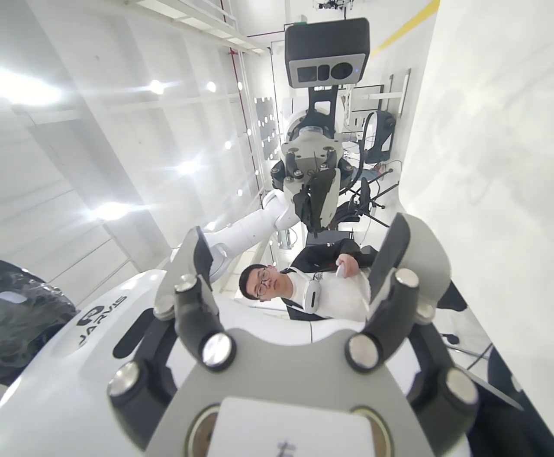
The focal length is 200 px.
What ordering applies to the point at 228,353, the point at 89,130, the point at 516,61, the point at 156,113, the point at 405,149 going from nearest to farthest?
the point at 228,353, the point at 516,61, the point at 405,149, the point at 89,130, the point at 156,113

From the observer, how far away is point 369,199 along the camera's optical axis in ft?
8.284

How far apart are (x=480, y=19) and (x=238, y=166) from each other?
268.45 inches

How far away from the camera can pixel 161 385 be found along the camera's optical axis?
6.4 centimetres

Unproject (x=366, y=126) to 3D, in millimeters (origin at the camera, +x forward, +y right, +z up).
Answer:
(2860, 1083, 1299)

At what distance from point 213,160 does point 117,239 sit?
9.905ft

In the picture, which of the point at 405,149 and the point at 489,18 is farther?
the point at 405,149

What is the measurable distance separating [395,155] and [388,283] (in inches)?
116.58

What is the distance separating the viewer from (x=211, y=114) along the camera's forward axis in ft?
18.372

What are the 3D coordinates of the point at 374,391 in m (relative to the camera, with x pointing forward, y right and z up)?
(0.052, 0.022, -0.048)

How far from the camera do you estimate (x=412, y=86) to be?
2.146 metres

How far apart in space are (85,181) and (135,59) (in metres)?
2.771

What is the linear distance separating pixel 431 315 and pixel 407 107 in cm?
285.6

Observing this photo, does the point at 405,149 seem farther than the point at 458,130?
Yes

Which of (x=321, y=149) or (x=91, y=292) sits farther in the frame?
(x=91, y=292)

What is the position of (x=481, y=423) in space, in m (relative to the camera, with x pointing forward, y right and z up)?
(0.398, 0.393, -0.441)

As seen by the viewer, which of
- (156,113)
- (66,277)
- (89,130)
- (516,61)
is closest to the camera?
(516,61)

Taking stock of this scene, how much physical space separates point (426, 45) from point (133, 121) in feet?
17.120

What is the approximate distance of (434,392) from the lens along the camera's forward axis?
0.061 m

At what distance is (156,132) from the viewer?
450.1cm

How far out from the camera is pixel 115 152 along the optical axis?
388.9cm

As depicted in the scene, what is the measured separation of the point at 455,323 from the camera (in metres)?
1.252

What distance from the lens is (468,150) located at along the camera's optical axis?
0.930 ft
